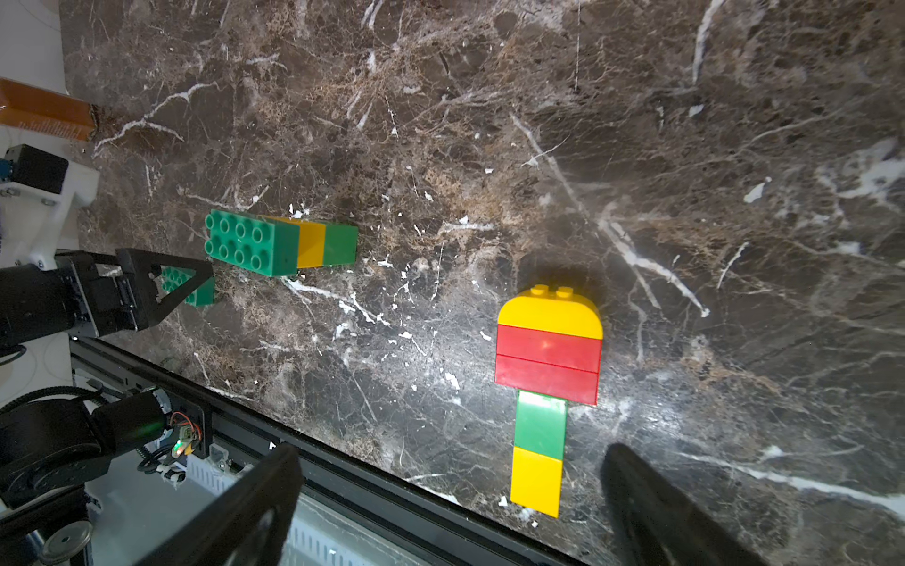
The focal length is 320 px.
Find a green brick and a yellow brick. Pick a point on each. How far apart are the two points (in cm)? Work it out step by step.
Green brick: at (252, 242), depth: about 20.2 cm
Yellow brick: at (535, 468), depth: about 21.0 cm
Offset across the image: about 22.9 cm
Depth offset = 21.0 - 20.2 = 0.8 cm
Total distance = sqrt(offset across the image^2 + depth offset^2) = sqrt(22.9^2 + 0.8^2) = 22.9 cm
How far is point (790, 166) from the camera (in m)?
0.170
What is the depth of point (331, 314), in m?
0.312
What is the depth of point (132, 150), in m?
0.427
